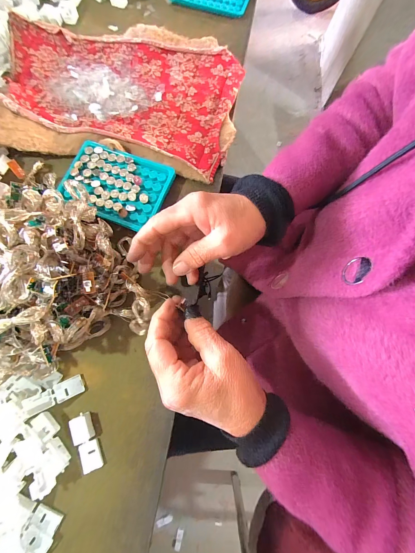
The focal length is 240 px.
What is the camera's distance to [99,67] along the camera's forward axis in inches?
14.11

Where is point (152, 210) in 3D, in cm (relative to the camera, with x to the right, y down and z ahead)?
(-7.1, -8.4, 30.7)

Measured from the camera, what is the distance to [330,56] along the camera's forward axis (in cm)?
110.9

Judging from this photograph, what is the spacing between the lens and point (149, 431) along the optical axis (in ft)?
0.870

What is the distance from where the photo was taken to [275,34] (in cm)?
123.6

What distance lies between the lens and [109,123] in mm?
334

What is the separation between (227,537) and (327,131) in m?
1.170

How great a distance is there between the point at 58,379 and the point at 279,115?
1375 mm

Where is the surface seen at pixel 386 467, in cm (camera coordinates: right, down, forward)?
(16.0, 17.1, 22.7)

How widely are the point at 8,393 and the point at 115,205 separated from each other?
0.771ft

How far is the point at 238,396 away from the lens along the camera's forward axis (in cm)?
19.8

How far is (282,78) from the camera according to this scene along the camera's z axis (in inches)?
47.61

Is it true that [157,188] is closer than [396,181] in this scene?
No

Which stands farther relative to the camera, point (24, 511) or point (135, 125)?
point (135, 125)

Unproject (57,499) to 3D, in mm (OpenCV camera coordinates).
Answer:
(-153, 227, 250)

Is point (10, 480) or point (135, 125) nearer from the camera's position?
point (10, 480)

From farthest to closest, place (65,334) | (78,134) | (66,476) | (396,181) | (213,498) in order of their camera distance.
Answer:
1. (213,498)
2. (78,134)
3. (66,476)
4. (65,334)
5. (396,181)

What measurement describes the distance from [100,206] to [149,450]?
0.933 feet

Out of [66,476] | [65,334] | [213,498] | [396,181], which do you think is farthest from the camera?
[213,498]

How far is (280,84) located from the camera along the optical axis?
1201 millimetres

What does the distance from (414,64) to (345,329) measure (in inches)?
9.74

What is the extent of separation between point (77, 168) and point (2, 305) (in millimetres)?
190

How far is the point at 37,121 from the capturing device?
0.324 metres
